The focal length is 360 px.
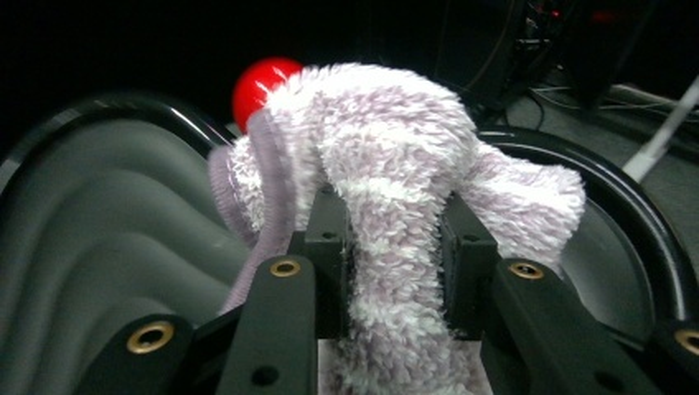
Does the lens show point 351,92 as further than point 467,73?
No

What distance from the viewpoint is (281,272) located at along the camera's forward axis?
0.074 metres

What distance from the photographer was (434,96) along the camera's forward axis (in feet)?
0.357

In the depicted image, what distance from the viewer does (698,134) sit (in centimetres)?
145.9

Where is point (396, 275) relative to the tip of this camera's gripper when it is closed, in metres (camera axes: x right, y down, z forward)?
(0.003, 0.013, -0.024)

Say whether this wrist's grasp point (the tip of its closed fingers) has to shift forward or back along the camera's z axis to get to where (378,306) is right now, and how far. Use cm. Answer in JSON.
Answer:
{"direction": "back", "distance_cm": 2.6}

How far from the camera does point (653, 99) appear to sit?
157.0cm

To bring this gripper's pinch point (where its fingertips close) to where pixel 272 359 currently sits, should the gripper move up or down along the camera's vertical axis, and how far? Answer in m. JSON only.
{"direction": "down", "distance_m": 0.017}

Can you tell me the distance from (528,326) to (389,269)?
3.5 centimetres

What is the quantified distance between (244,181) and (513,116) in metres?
1.677

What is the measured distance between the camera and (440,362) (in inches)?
3.33

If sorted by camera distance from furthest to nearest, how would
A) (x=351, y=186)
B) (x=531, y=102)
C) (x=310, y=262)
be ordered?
1. (x=531, y=102)
2. (x=351, y=186)
3. (x=310, y=262)

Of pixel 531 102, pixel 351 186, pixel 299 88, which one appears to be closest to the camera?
pixel 351 186

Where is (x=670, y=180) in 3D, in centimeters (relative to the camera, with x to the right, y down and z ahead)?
(116.7, -6.2, 129.1)

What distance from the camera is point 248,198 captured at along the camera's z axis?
0.141 meters

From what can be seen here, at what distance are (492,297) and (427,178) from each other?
0.034 m

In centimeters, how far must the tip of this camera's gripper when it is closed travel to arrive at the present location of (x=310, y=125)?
3.9

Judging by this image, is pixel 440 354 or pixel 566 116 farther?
pixel 566 116

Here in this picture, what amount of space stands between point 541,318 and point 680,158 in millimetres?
1806

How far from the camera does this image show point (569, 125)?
1.516m

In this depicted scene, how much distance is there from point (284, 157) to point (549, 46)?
1858mm

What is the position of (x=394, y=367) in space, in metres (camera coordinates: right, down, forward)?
(0.011, 0.040, 0.083)

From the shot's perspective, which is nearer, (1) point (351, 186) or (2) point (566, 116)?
(1) point (351, 186)

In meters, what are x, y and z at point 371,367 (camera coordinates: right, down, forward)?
(0.005, 0.041, 0.085)

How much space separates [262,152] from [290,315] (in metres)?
0.079

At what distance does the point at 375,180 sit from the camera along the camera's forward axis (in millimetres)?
96

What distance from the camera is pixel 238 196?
14.5 cm
